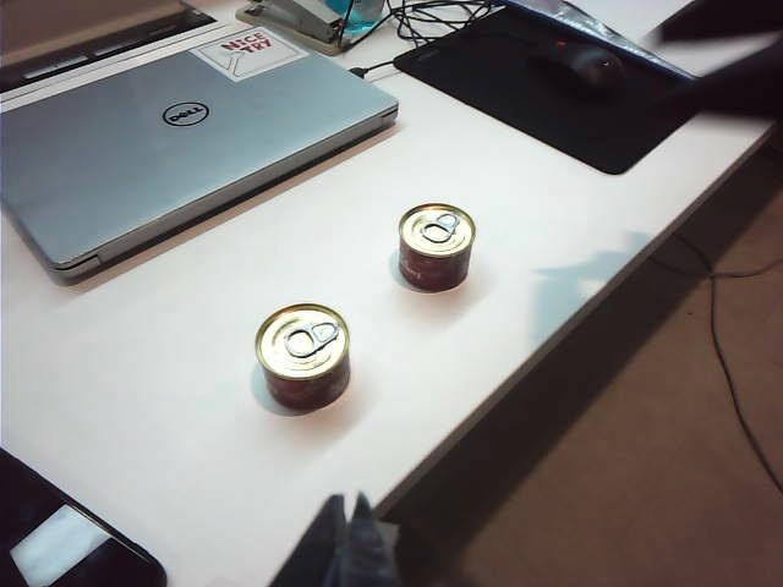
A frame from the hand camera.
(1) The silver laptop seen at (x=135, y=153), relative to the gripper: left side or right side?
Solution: left
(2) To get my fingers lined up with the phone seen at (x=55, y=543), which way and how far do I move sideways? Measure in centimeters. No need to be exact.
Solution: left 16
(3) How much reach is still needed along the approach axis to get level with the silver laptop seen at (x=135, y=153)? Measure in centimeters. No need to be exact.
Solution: 39
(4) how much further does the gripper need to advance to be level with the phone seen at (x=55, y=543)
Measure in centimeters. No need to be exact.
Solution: 11
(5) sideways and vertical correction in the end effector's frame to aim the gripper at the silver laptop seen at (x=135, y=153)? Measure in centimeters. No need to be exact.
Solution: left 21, down 4
